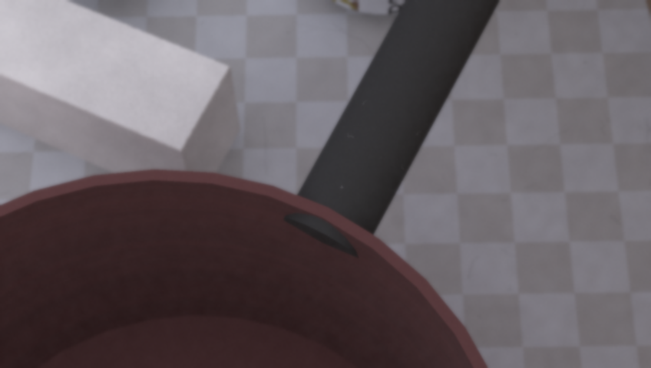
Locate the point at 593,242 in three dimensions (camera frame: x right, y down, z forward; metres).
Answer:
(0.085, 0.019, 0.406)

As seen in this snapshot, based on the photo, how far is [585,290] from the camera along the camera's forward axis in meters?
0.400

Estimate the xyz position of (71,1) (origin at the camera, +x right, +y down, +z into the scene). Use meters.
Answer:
(-0.089, -0.064, 0.449)

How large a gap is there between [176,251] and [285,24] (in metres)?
0.121

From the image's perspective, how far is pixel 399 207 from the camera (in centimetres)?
41.3

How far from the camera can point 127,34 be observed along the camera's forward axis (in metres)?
0.394

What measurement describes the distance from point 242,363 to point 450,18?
0.130 meters

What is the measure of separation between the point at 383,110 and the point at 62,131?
13.5 centimetres

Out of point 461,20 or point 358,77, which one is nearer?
point 461,20

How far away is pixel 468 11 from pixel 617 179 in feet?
0.390

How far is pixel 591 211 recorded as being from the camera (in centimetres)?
41.1

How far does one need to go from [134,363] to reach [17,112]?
91mm

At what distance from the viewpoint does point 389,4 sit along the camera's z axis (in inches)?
17.00

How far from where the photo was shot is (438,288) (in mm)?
401

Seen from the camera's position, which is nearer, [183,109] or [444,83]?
[444,83]

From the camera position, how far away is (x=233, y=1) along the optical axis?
0.448 meters

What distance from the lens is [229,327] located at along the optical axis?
392mm

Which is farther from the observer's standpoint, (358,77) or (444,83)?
(358,77)

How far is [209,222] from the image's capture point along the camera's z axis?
1.091 ft

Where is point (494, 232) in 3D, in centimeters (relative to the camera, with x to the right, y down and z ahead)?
(5.4, 1.6, 40.8)

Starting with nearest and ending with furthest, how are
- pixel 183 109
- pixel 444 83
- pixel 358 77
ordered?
1. pixel 444 83
2. pixel 183 109
3. pixel 358 77

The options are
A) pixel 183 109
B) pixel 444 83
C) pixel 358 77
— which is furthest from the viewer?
pixel 358 77

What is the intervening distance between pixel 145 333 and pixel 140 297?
0.063 feet
